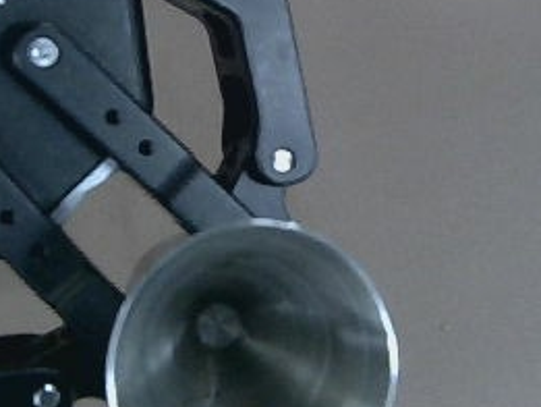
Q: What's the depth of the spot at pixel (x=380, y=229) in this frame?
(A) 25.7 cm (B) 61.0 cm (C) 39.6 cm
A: (C) 39.6 cm
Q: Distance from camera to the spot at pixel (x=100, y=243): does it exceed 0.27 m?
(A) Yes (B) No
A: (A) Yes
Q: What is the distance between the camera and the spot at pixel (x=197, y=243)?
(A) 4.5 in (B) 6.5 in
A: (B) 6.5 in
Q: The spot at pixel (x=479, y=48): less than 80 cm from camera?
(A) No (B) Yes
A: (B) Yes
